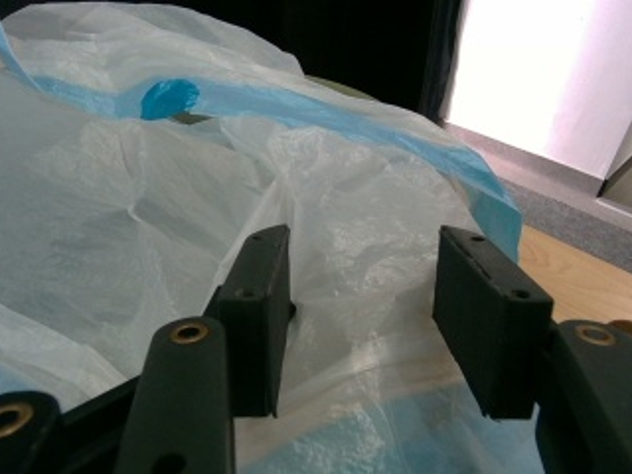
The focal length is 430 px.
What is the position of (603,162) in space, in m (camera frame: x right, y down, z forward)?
(1.042, -0.269, 1.518)

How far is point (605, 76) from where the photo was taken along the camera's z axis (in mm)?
1406

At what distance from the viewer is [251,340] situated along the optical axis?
72 millimetres

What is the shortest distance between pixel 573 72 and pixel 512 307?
175.0cm

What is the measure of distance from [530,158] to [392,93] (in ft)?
2.119

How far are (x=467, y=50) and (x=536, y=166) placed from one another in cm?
55.1

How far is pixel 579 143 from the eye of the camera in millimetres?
1550

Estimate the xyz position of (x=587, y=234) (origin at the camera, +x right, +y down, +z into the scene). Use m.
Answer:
(0.917, -0.010, 1.417)

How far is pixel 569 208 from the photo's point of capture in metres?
1.533

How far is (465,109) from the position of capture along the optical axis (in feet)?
6.063

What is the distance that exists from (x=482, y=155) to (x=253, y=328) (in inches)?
76.55

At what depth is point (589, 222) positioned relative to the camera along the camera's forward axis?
1468 millimetres

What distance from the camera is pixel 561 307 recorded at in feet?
1.193

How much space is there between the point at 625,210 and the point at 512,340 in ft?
5.844

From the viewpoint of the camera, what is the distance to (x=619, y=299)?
36.9cm

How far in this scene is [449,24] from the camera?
1702 millimetres

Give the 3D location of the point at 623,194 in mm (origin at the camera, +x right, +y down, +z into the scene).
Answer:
(1160, -161, 1579)
